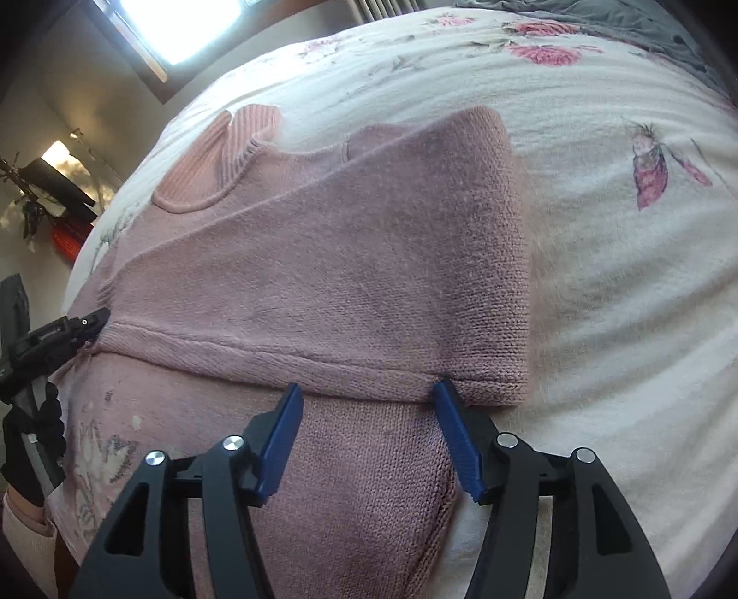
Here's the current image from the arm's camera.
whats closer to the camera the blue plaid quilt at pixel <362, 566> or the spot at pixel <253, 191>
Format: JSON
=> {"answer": null}
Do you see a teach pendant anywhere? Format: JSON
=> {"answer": false}
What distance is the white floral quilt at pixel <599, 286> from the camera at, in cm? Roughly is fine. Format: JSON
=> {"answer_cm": 9}
